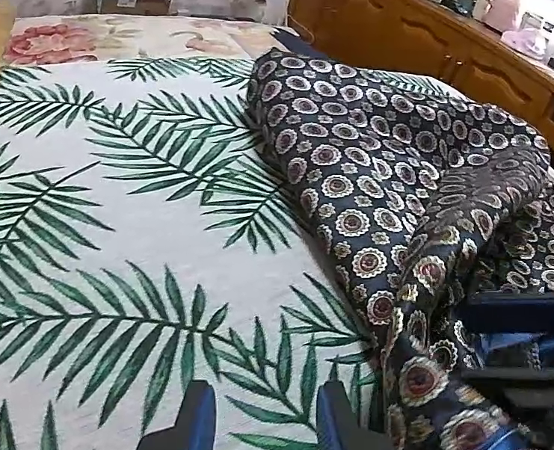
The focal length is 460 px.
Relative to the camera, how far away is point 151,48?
3.761 ft

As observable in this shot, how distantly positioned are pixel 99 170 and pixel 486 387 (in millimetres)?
224

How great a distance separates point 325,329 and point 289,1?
2423 mm

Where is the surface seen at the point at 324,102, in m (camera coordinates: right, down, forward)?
(0.031, -0.081, 0.294)

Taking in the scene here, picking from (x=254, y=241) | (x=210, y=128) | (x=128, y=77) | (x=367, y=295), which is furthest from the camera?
(x=128, y=77)

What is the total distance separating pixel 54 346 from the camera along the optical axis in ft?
0.523

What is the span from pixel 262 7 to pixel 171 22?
1.011 meters

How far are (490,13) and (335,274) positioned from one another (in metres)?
1.780

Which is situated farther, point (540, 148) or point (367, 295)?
point (540, 148)

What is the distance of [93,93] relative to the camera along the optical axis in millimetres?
317

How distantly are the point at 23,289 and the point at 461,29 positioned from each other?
164.1cm

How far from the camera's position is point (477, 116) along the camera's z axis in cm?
33.5

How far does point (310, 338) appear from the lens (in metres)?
0.196

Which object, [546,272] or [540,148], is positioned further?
[540,148]

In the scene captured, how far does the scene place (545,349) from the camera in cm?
14.8

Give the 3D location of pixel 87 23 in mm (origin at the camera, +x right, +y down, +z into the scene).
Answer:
(-562, -623, 1217)

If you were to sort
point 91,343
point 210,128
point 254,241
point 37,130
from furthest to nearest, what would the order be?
point 210,128, point 37,130, point 254,241, point 91,343

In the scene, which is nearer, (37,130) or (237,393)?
(237,393)

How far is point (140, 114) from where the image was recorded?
1.008 feet

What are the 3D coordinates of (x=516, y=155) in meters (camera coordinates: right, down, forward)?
(0.173, -0.054, 0.300)

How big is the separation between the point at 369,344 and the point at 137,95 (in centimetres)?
24.8

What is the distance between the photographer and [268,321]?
0.197m

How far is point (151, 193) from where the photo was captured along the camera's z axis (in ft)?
0.797
